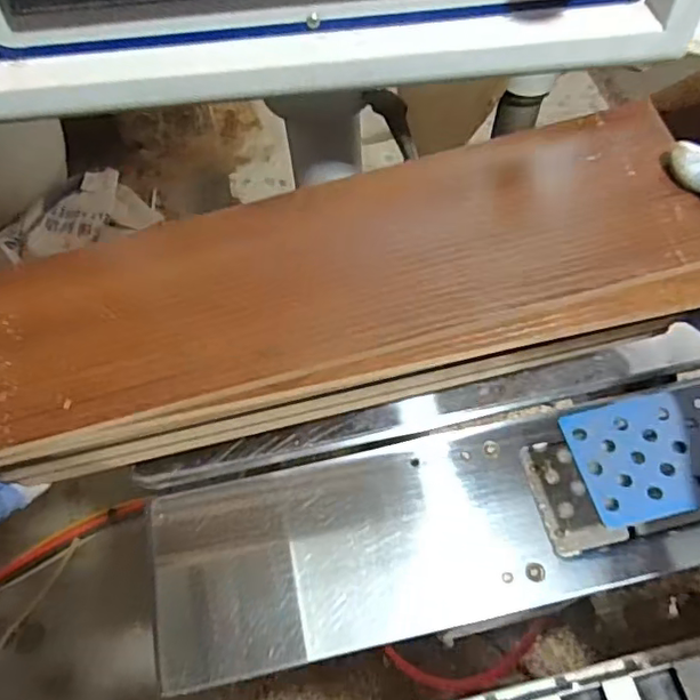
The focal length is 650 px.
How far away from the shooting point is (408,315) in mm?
373

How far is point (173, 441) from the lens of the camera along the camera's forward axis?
0.462 m

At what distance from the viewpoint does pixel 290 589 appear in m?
0.478

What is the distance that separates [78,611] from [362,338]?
1.290 meters

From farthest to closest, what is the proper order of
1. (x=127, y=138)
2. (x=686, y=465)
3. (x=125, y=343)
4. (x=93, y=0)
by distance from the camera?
(x=127, y=138)
(x=686, y=465)
(x=125, y=343)
(x=93, y=0)

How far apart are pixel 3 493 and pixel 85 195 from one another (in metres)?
1.412

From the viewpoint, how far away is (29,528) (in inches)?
55.91

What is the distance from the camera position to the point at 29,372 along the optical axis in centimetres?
36.6

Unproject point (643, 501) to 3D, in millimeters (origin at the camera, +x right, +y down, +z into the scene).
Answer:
(191, 99, 434)

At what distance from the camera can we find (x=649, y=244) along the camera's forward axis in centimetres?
37.5

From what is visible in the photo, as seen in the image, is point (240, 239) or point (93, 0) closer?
point (93, 0)

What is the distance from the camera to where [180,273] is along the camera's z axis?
389 mm

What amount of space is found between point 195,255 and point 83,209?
1.431 meters

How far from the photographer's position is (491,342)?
37.7 cm

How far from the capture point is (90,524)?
142.0 centimetres

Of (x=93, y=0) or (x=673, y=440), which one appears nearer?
(x=93, y=0)

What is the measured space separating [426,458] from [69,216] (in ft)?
4.621

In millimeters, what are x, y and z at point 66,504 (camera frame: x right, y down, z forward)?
(-652, 354, 1498)

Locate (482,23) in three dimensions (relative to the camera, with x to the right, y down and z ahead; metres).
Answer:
(0.076, -0.187, 0.370)

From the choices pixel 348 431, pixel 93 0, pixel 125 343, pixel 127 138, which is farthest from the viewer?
pixel 127 138

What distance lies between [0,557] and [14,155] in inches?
38.33

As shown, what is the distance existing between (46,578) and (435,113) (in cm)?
120.4

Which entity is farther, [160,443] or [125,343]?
[160,443]
